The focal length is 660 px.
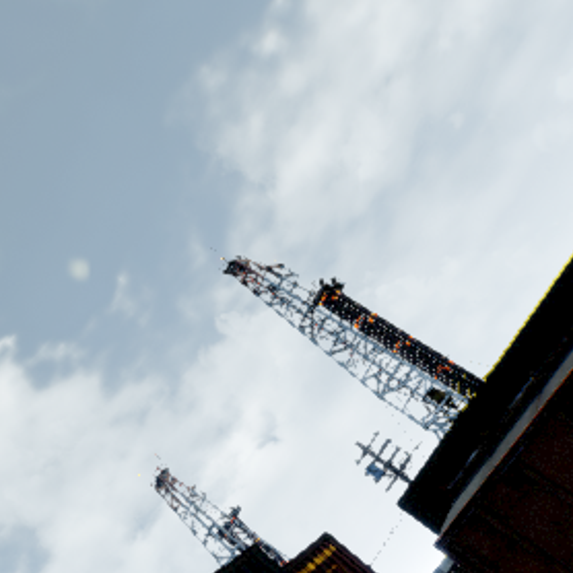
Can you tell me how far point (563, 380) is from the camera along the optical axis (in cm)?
880

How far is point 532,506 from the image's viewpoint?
9.04m

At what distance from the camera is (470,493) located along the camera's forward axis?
9.62 m

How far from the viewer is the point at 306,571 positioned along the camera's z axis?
15.9 meters

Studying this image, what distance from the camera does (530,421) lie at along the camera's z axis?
8.98m
